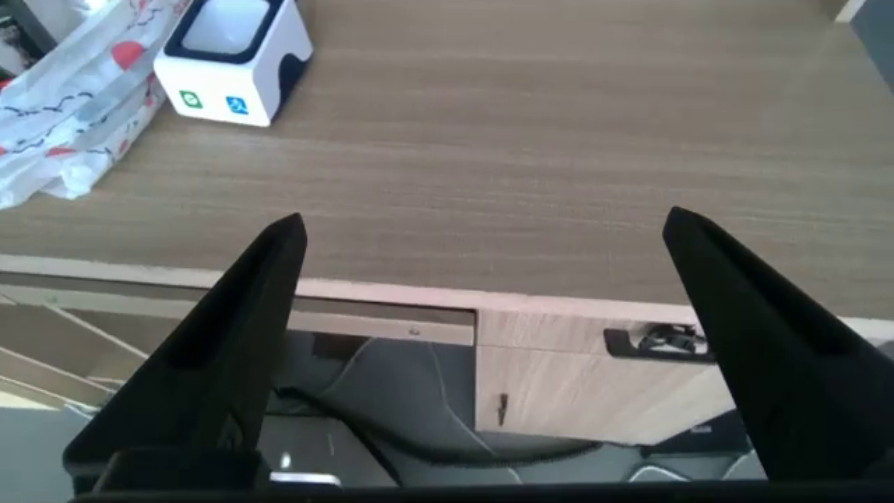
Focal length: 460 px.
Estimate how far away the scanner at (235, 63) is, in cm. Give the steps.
Actual size ~ 12.6 cm
Edge pixels: (154, 63), (306, 63)
Size in the image = 306 - 154 = 152 px
Depth = focal length * actual size / size in the image = 460 * 12.6 / 152 = 38.1 cm
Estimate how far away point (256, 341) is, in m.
0.090
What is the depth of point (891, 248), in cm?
33.5
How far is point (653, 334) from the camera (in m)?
0.369
